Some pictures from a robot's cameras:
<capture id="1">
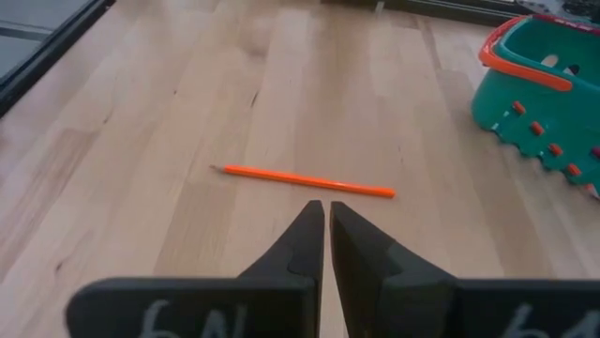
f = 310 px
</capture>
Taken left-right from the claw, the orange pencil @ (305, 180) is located 0.006 metres left.
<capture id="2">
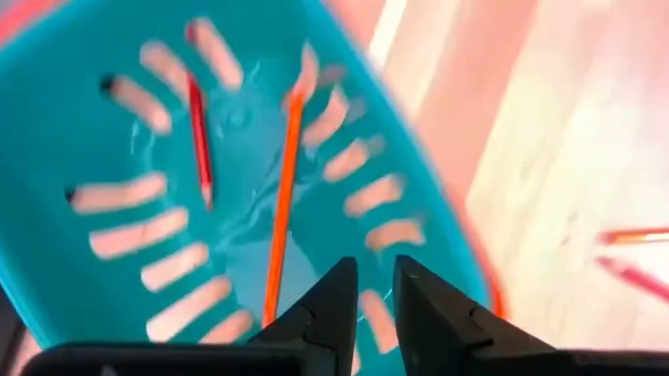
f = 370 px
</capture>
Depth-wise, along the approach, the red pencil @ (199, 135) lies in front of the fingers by 0.131 metres.
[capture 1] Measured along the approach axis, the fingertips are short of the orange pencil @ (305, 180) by 0.167 metres.
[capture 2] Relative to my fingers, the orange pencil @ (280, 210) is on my left.
